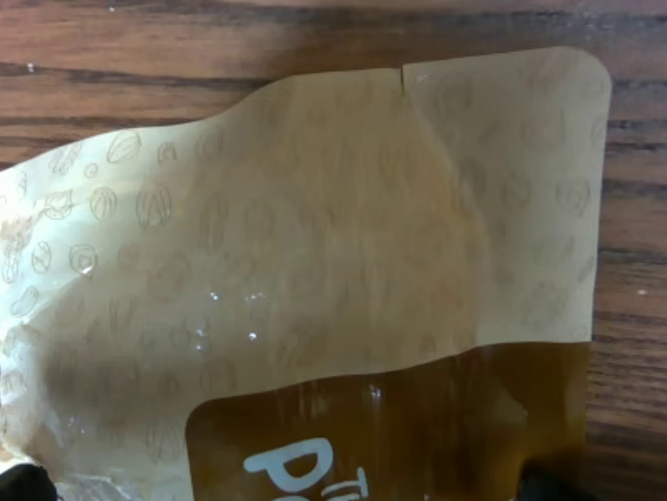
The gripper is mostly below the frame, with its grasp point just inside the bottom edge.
Find the offset of the tan packet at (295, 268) from the fingertip point, expressed in the gripper frame. In centimeters, please. A rough figure will do. Number only. Use signs: + is right and up and forward.
Answer: 0, 4, 1
